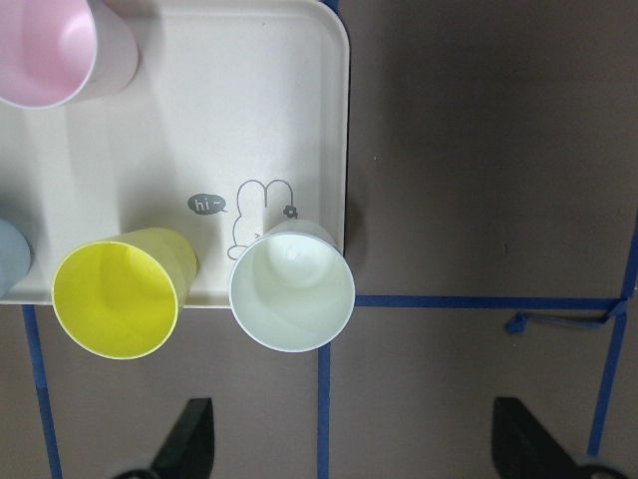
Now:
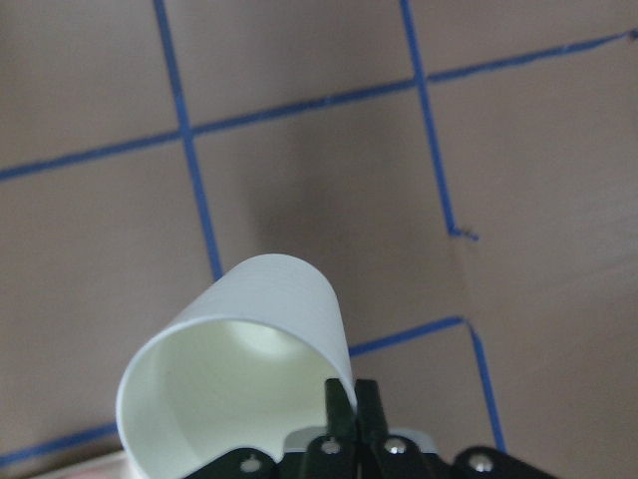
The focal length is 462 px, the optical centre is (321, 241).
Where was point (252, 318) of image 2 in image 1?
moved
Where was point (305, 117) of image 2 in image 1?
out of view
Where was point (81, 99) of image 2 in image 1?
out of view
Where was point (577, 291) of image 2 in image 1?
out of view
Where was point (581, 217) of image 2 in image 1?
out of view
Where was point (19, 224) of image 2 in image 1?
out of view
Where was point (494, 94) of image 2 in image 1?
out of view
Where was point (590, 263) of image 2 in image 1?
out of view
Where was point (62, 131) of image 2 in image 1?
out of view
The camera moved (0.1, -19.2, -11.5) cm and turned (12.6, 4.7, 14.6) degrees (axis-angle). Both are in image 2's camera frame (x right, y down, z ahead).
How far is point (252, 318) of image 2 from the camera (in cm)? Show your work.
Match in image 1: it moved, so can't triangulate
Depth by eye ≈ 14.2 cm
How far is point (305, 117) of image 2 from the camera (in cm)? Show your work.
Match in image 1: out of view, so can't triangulate
Depth by eye ≈ 44.5 cm
